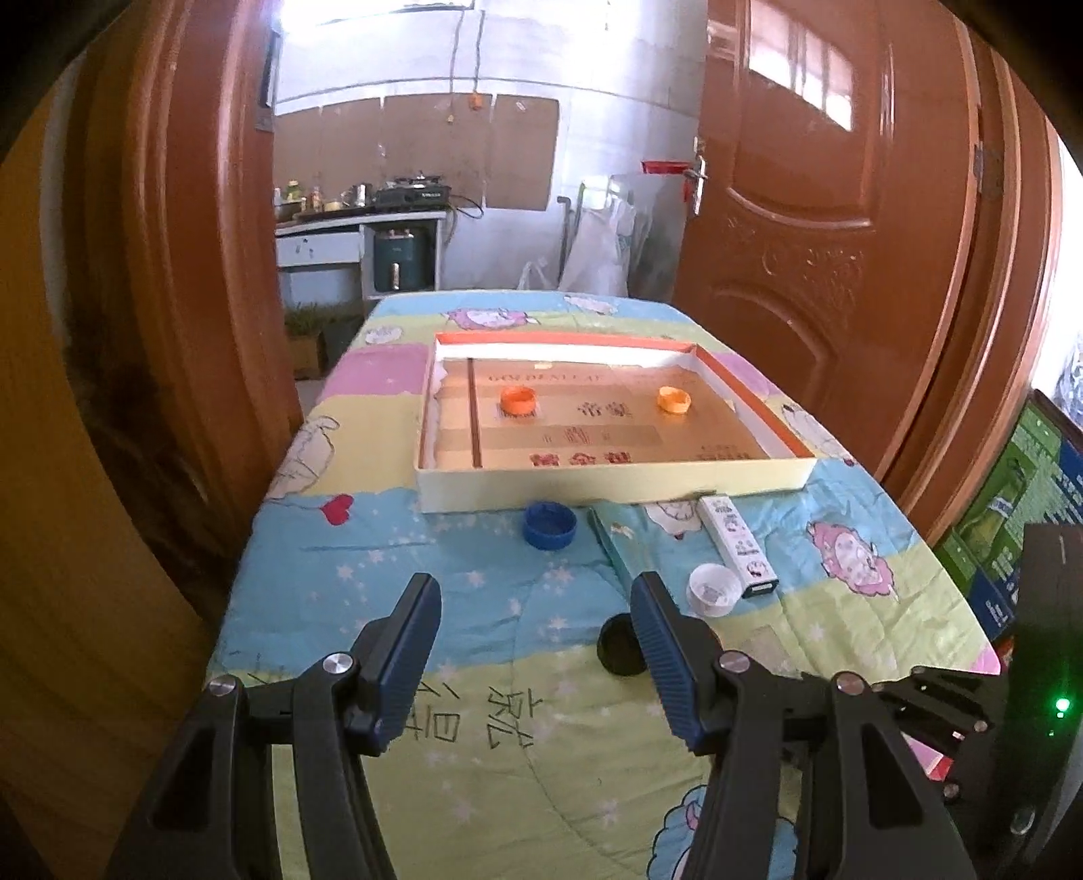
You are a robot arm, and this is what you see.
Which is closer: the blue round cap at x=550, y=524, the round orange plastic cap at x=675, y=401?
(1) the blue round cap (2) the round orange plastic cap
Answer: 1
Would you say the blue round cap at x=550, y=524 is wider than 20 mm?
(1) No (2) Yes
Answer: 2
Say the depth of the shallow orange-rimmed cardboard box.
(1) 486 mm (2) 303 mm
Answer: 2
